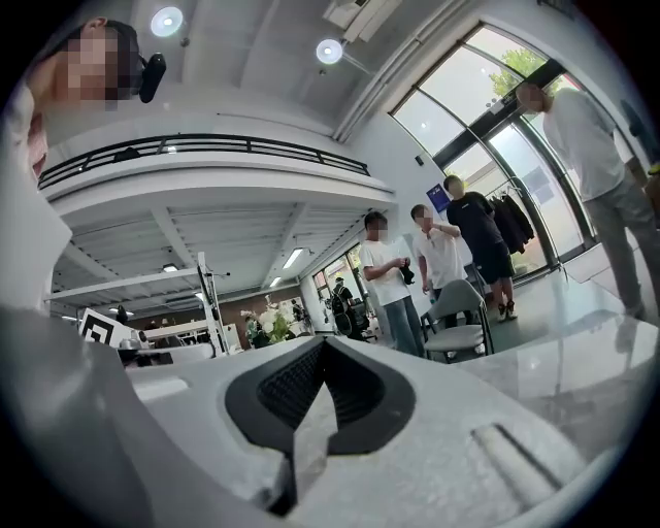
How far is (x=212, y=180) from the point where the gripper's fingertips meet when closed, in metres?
1.856

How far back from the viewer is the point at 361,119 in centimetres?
300.7

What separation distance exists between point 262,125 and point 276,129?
318 mm

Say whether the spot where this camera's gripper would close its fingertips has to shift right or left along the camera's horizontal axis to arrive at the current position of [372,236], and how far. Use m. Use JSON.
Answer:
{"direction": "right", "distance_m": 0.472}

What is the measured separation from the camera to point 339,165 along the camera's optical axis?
9.801ft

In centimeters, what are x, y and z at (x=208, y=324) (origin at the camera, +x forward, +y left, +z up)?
(96.3, 88.8, -47.2)

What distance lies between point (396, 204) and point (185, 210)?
3.647 metres

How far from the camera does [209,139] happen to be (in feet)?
5.583

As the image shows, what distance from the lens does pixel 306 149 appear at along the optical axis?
99.74 inches

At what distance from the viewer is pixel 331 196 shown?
2.139m

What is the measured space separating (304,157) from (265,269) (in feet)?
11.288

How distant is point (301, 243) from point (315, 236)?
1.346 feet

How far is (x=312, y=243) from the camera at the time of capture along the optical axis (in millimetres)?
4292

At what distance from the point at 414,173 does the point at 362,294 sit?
10.959 ft

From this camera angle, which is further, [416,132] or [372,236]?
[416,132]

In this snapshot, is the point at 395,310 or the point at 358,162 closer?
the point at 395,310

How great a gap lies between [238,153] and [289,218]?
4.708 feet

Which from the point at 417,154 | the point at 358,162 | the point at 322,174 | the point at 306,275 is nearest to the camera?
the point at 322,174

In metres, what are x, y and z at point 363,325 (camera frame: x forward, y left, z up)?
(3.468, -0.859, -1.502)

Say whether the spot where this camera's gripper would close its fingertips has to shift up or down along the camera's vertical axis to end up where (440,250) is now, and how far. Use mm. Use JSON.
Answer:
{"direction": "up", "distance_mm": 167}

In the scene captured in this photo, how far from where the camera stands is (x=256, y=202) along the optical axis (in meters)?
2.068

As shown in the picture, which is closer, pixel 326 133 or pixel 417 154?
pixel 417 154

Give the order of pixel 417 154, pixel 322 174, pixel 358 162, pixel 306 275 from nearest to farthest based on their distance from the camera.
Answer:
pixel 322 174, pixel 417 154, pixel 358 162, pixel 306 275

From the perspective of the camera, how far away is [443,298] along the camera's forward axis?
1165 mm

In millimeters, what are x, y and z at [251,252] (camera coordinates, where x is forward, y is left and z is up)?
(3406, 1758, 220)

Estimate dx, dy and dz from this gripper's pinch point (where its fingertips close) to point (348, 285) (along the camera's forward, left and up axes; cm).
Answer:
(483.0, -68.2, -70.3)

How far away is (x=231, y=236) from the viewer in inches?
101.63
